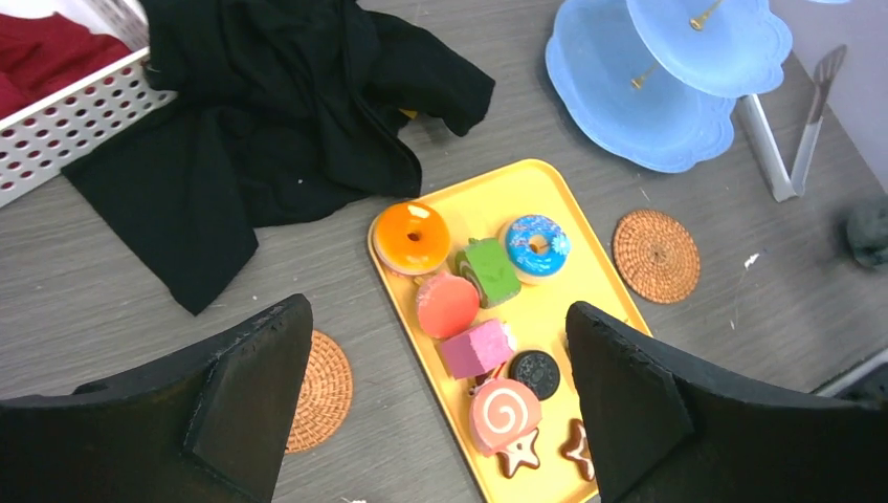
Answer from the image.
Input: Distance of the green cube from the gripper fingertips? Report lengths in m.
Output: about 0.242 m
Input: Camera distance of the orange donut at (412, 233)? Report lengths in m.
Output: about 0.407 m
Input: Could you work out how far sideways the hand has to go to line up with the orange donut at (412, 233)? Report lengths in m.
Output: 0.026 m to the left
